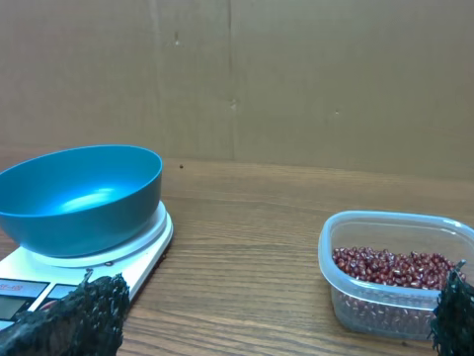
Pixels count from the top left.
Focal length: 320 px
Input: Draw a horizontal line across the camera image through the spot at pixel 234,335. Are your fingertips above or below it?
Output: Above
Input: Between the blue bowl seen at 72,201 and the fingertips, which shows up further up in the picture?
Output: The blue bowl seen at 72,201
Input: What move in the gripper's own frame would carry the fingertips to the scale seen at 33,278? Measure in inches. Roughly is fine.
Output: left 10, then down 6, then forward 7
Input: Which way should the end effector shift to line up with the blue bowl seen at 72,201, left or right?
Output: left
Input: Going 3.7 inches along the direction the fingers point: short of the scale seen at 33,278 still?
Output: Yes
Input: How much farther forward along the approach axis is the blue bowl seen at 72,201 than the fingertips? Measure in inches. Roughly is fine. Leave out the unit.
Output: 11
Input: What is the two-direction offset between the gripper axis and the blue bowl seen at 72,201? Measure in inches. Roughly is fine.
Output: left 10, then down 5
